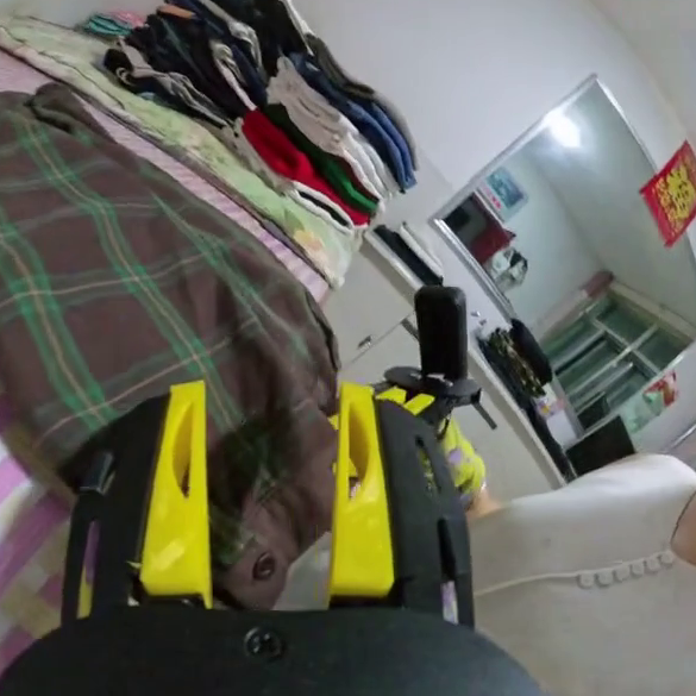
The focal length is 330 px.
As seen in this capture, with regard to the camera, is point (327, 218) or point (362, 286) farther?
point (362, 286)

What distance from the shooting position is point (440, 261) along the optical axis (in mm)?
1820

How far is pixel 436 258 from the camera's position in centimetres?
167.0

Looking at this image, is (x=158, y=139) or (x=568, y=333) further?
(x=568, y=333)

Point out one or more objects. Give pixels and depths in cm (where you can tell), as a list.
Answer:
- brown plaid shirt (101,254)
- floral sheet (185,135): 56.0 cm
- mirror (589,254)

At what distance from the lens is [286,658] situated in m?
0.04

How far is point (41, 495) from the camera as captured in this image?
0.10m

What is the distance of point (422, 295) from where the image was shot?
0.32m

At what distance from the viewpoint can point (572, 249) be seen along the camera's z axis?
3.36 metres

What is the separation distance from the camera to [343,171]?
680mm

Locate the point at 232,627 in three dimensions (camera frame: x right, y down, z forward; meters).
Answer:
(-0.017, 0.046, 0.041)

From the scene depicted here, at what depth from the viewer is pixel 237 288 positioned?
28.0 centimetres

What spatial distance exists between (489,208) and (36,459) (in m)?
3.95

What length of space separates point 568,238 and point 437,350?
406.9 cm

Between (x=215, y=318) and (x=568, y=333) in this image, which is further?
(x=568, y=333)

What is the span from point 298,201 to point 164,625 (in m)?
0.72

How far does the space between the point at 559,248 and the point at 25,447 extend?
4.36m

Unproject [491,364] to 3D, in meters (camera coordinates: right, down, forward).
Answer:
(0.750, 0.074, 1.674)
